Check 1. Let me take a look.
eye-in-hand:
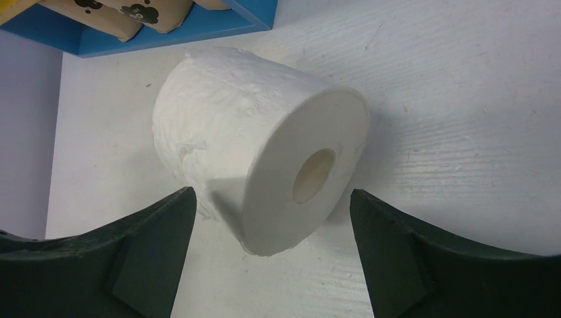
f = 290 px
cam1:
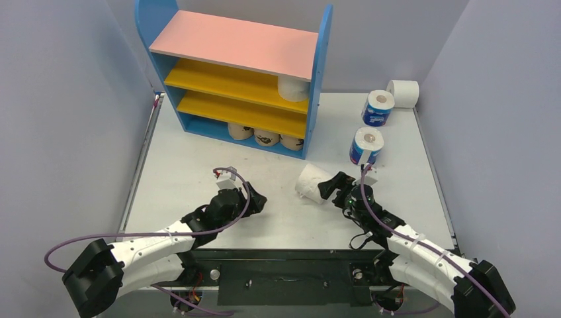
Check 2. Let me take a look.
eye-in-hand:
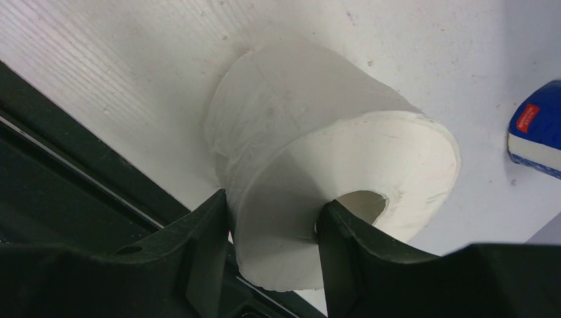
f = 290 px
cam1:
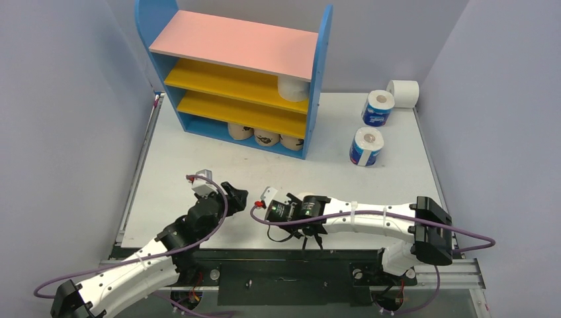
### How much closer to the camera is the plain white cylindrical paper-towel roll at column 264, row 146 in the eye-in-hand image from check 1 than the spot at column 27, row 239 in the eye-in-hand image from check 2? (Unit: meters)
0.07

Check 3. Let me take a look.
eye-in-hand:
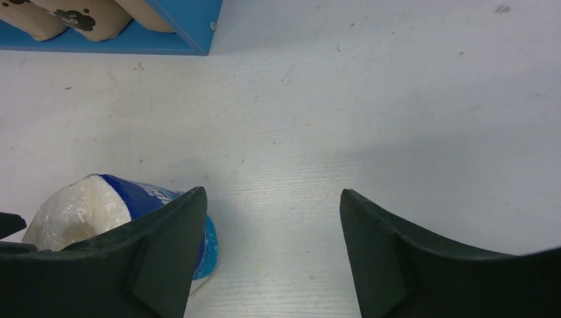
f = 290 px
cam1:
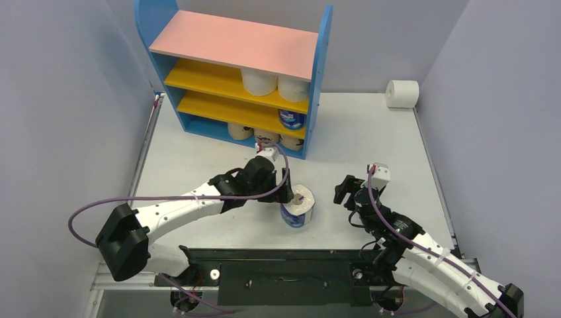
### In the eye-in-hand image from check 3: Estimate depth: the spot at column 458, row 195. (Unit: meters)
0.23

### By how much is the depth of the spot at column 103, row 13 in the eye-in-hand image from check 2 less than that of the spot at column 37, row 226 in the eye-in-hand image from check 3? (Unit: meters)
0.05

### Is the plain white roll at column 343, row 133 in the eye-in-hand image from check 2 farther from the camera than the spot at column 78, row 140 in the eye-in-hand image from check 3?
no

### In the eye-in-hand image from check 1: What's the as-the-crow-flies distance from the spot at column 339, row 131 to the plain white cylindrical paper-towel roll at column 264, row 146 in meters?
0.05

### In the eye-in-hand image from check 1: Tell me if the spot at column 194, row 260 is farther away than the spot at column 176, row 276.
yes

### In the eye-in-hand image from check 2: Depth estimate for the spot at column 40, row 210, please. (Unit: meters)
0.19

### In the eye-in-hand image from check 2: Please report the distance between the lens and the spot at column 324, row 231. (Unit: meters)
0.11

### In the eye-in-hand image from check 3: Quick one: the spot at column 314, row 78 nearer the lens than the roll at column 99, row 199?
no

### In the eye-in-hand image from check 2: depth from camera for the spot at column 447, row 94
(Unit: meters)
0.29

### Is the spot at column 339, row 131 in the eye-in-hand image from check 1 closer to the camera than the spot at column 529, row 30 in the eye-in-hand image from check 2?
yes

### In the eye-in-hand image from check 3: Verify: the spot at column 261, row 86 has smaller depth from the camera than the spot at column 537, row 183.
no

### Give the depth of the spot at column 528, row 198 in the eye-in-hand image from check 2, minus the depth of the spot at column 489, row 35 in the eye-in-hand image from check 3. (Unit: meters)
0.18

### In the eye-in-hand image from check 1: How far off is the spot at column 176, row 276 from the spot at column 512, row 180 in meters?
0.18

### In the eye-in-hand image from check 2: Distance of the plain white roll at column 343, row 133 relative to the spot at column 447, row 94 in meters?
0.24

